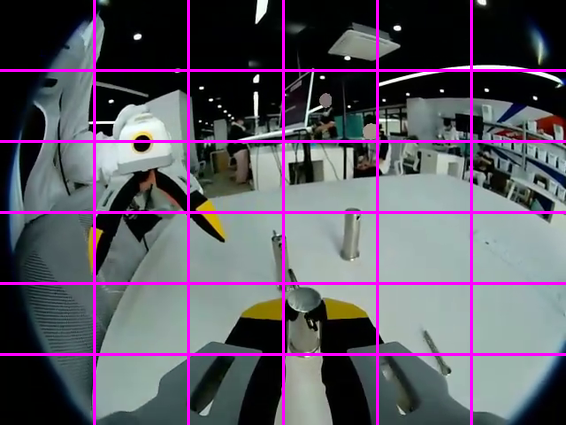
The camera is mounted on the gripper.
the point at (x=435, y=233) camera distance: 264 millimetres
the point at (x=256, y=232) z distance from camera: 317 millimetres
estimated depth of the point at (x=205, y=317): 154 millimetres
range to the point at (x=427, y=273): 185 millimetres
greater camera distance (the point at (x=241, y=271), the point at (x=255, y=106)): the point at (x=255, y=106)
